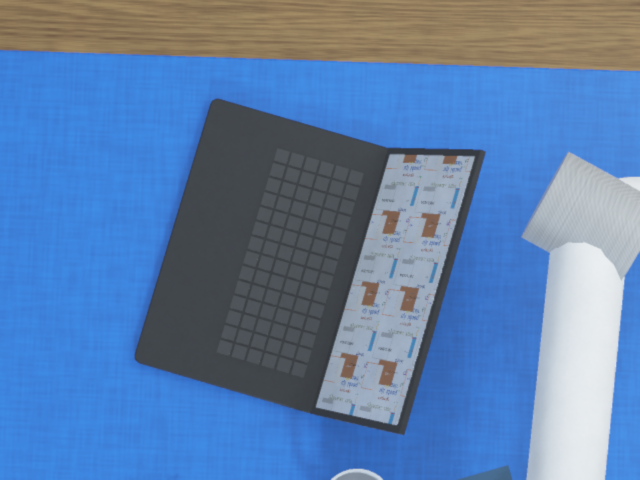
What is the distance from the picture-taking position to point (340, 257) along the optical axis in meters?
2.861

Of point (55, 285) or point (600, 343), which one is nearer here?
point (600, 343)

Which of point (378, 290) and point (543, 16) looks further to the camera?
point (543, 16)

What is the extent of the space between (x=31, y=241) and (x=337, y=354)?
40.4 centimetres

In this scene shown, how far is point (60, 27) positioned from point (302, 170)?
931mm

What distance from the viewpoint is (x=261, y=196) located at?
2869mm

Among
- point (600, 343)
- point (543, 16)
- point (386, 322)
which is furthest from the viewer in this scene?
point (543, 16)

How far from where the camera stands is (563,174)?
99.18 inches

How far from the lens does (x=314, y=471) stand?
2844mm

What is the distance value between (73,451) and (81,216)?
29.0cm

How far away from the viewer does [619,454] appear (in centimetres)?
284.8

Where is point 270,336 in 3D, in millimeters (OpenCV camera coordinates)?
(-61, 118, 2850)

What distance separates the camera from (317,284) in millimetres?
2856

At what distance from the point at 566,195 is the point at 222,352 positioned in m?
0.543

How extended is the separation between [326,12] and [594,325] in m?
1.300

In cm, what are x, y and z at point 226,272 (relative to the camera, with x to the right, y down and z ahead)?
(-11.5, 4.0, 285.8)

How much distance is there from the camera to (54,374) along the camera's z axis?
285.6 centimetres

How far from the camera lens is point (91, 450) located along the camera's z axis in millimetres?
2845

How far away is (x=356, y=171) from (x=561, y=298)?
1.454 ft

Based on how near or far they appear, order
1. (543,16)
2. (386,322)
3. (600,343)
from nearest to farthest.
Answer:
(600,343)
(386,322)
(543,16)

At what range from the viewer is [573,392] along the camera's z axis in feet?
8.156

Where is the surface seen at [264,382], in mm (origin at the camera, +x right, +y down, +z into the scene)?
(-68, 174, 2844)
